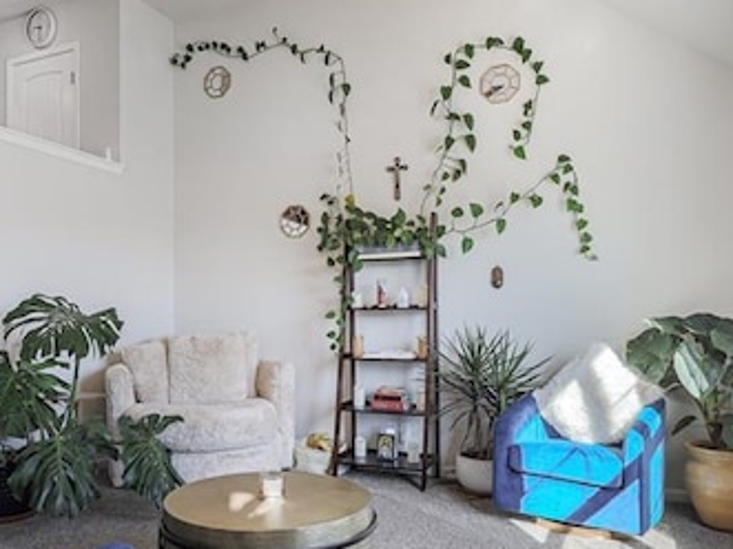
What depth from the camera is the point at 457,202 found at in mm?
4288

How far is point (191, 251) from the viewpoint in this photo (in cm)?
488

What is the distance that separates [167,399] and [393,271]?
181cm

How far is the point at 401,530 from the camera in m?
3.04

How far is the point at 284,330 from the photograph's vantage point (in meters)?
4.58

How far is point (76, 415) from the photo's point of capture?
359 centimetres

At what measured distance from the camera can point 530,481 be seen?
3129 mm

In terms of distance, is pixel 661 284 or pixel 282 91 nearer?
pixel 661 284

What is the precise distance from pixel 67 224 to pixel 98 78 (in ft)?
4.08

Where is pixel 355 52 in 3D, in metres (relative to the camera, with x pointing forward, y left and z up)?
(4.61, 0.11, 1.59)

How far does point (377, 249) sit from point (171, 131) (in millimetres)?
2072

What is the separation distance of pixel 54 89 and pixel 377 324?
3.07m

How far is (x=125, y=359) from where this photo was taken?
3889 mm

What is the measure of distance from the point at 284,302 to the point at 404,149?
140 centimetres

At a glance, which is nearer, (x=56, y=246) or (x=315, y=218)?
(x=56, y=246)

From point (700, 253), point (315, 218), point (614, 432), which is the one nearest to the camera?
point (614, 432)

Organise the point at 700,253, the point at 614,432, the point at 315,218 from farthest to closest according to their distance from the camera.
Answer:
the point at 315,218
the point at 700,253
the point at 614,432

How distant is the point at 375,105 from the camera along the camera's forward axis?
179 inches

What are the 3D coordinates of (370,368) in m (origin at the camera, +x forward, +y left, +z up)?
(4.41, -0.01, -0.70)

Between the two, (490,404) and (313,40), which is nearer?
(490,404)

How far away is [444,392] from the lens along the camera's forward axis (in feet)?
13.7

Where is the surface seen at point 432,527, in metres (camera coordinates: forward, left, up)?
(3.09, -0.33, -1.31)

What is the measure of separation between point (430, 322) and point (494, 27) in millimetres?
1996
